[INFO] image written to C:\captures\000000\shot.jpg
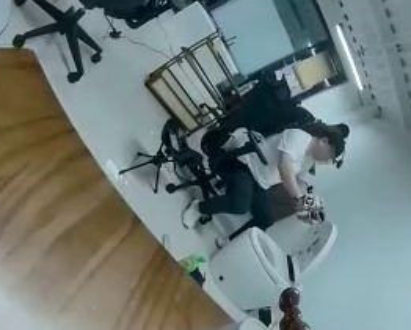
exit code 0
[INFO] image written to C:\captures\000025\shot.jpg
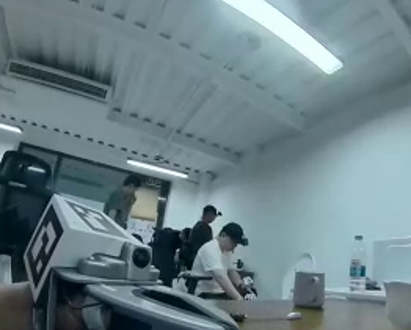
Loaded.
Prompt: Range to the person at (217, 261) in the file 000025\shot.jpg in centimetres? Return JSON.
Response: {"value_cm": 189}

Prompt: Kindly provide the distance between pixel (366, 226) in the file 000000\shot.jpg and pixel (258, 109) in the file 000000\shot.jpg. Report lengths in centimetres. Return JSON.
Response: {"value_cm": 152}

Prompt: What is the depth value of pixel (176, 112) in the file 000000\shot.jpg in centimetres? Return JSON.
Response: {"value_cm": 252}

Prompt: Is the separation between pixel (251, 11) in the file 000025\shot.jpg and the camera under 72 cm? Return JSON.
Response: {"value": false}

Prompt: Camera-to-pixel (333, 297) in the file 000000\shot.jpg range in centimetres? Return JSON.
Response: {"value_cm": 149}

